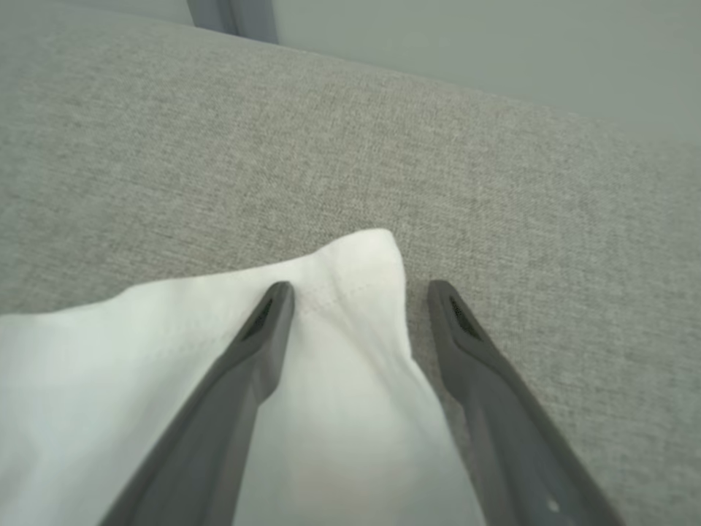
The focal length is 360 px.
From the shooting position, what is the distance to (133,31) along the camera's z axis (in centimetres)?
14.8

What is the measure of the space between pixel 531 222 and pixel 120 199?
0.135 metres

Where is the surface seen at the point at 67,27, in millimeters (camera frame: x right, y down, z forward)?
(-122, -102, 147)

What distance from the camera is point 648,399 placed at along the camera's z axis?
0.337 ft

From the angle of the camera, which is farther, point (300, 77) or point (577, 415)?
point (300, 77)

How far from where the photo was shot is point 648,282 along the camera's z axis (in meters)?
0.118

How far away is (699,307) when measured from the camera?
115 mm

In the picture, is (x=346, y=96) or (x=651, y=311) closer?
(x=651, y=311)

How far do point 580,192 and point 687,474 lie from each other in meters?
0.090

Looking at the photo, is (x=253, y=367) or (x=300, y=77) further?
(x=300, y=77)

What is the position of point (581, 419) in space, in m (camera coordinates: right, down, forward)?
(0.065, 0.044, 0.100)

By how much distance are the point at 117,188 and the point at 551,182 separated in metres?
0.148

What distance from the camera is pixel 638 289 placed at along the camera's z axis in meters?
0.116

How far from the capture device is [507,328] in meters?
0.110

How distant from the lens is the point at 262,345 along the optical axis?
79 mm

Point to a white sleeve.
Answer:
(61, 395)

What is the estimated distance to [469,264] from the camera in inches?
4.62

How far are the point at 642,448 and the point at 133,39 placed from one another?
0.755ft
